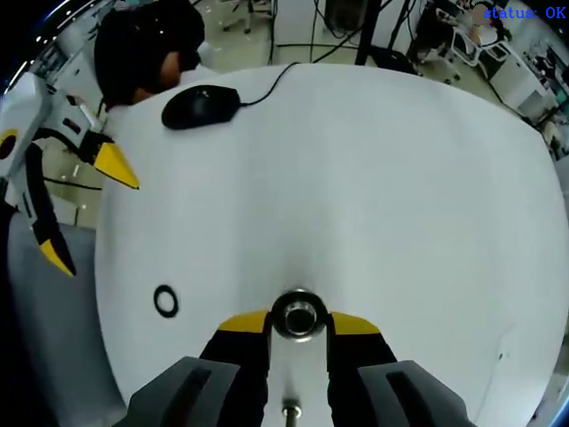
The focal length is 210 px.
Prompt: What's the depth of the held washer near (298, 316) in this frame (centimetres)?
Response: 11.8

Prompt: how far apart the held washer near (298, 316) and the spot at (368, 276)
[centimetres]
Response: 9.1

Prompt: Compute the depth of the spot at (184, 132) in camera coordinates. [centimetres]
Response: 23.3

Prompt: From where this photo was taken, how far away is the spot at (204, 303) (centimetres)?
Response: 17.8

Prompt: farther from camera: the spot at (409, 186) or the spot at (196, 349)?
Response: spot at (409, 186)

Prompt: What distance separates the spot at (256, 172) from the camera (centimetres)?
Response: 20.9

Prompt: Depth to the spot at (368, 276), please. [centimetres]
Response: 17.5

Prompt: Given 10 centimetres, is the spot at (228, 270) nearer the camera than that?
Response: No.

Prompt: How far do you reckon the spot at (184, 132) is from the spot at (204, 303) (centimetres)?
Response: 20.6

